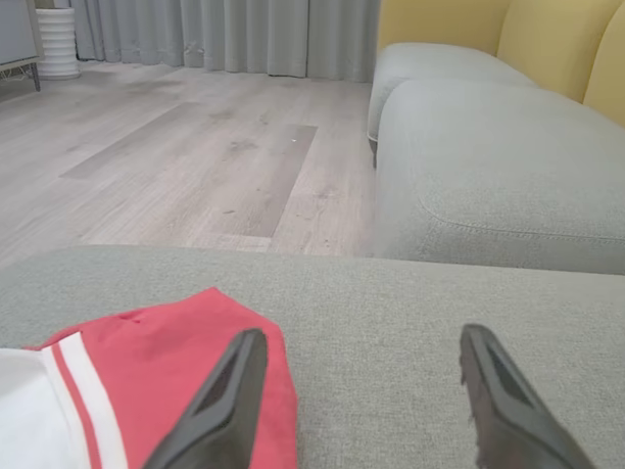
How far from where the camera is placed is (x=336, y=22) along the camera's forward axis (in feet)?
11.83

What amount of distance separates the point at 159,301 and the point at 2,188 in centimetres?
145.0

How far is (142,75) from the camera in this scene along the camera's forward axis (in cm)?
343.5

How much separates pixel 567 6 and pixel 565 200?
138.5cm

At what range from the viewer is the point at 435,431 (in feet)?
0.79

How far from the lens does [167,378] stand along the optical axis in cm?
22.1

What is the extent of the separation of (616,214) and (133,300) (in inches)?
23.27

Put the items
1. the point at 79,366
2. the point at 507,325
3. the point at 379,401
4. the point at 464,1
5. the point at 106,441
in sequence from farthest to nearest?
the point at 464,1
the point at 507,325
the point at 379,401
the point at 79,366
the point at 106,441

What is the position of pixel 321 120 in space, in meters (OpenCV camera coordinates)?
(0.049, -0.560, 2.570)

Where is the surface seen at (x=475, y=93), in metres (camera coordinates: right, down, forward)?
(0.423, -0.364, 1.310)

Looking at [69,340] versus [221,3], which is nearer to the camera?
[69,340]

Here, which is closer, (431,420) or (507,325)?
(431,420)

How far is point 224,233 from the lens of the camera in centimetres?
133.9

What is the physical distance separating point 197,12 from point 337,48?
3.208 ft

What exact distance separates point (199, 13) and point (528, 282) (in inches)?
146.94

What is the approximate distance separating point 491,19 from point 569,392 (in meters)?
2.75

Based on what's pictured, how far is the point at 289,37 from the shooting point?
3.66 metres

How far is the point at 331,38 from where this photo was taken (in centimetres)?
364.6

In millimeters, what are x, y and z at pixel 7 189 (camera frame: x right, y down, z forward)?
(-893, -127, 1564)

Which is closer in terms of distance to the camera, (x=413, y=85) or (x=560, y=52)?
(x=413, y=85)

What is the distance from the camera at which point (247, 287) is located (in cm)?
38.5

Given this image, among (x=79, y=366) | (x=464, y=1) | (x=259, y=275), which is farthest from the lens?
(x=464, y=1)

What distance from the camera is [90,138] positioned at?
2.08m
